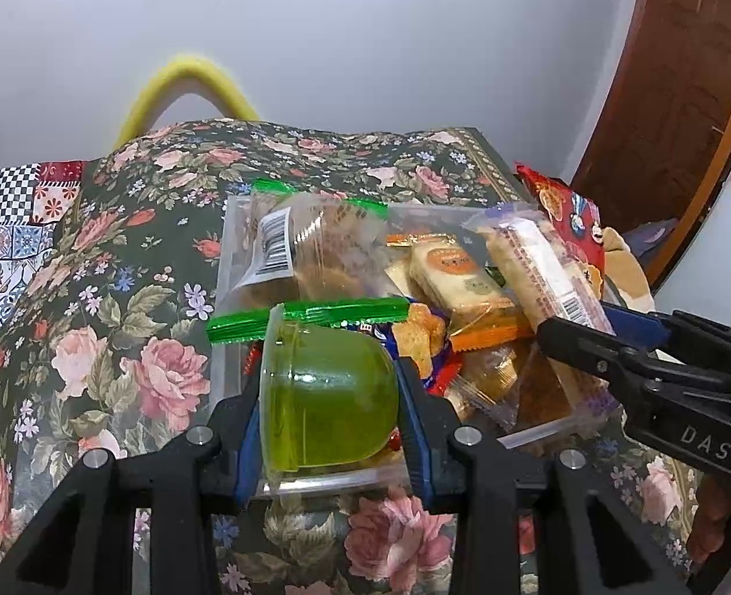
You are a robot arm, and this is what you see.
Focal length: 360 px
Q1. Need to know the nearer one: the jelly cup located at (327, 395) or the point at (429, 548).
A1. The jelly cup located at (327, 395).

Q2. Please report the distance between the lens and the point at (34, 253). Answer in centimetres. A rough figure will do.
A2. 44 centimetres.

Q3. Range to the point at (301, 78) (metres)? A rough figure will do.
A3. 1.09 metres.

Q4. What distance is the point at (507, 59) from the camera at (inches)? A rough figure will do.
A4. 50 inches.

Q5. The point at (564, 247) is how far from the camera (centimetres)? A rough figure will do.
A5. 17 centimetres.

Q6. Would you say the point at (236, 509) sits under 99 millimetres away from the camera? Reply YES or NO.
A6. YES.

